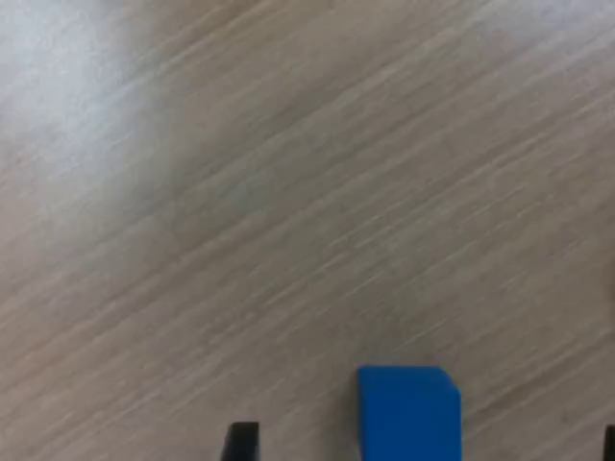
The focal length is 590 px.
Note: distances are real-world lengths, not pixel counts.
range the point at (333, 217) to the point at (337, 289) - 23 mm
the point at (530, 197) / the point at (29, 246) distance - 155 mm
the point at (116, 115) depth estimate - 182 mm
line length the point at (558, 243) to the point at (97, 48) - 154 mm
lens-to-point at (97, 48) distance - 182 mm
